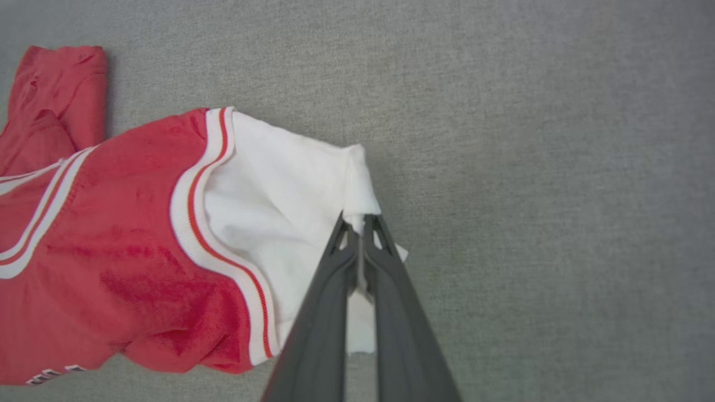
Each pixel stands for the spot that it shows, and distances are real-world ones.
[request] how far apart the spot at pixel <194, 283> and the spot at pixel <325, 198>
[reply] They're about 7.7 cm apart.
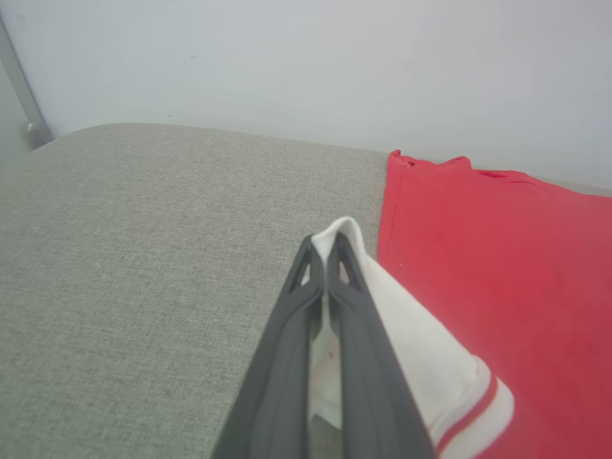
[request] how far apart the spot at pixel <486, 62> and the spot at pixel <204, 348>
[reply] They're about 55.3 cm apart.
